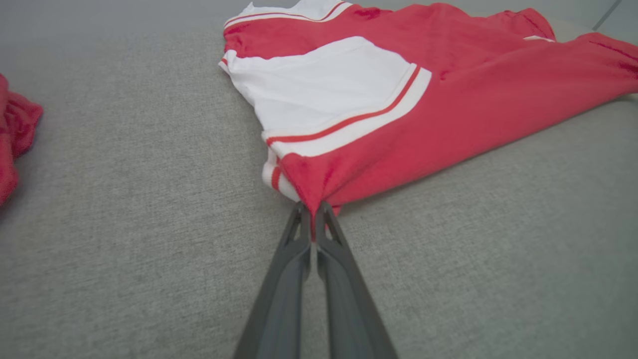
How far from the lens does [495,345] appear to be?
111 millimetres

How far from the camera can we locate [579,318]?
0.12 meters

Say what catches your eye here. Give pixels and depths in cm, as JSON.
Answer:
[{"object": "garment", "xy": [448, 99], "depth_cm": 18.7}]

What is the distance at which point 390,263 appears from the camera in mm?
122

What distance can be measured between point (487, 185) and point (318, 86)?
0.14 meters

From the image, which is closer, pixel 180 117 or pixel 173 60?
pixel 180 117

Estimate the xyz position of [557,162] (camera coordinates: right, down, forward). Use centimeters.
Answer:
(17.8, -2.1, 17.4)

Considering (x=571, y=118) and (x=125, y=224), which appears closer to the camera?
(x=125, y=224)

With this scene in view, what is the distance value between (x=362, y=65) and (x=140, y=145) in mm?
173

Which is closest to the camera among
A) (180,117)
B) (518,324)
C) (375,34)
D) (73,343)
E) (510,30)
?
(73,343)

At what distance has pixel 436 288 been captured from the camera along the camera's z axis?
12.0 centimetres

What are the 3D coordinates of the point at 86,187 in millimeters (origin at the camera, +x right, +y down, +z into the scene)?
(-126, -1, 127)

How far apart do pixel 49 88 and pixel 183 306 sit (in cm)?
20.9

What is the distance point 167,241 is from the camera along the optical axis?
0.12 meters

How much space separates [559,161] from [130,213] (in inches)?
11.17

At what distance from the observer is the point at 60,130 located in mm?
148

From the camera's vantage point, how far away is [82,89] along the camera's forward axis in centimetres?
17.4

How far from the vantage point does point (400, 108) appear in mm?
173
